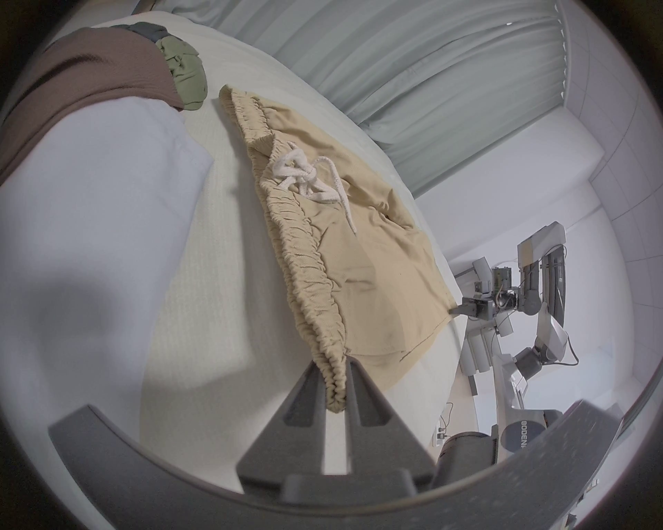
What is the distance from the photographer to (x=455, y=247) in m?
1.841

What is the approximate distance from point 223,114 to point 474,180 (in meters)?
2.360

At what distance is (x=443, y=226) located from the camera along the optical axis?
6.127 feet

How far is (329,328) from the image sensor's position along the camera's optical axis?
86 mm

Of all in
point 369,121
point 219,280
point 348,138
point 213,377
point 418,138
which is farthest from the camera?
point 418,138

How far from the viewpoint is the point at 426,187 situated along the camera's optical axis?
75.12 inches

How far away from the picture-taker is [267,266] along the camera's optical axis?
0.113 metres

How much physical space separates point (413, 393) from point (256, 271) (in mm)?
213

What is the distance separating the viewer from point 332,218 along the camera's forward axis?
0.457 feet

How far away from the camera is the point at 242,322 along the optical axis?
86 mm

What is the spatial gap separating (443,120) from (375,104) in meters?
0.675

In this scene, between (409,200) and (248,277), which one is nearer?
(248,277)

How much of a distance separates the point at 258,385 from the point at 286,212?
100mm

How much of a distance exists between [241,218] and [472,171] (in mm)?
2415

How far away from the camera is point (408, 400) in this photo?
0.511ft

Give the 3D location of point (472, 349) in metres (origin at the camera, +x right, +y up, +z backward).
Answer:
(1.790, -1.060, -1.766)

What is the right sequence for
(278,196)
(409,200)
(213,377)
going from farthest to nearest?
1. (409,200)
2. (278,196)
3. (213,377)

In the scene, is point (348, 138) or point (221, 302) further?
point (348, 138)

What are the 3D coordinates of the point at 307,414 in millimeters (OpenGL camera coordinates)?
(-8, -51, -50)

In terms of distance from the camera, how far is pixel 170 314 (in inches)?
2.45

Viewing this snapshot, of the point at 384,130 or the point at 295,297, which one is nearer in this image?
the point at 295,297

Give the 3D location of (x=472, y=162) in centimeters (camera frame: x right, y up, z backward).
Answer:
(159.5, 117.3, -151.9)

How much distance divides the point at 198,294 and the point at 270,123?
165 mm
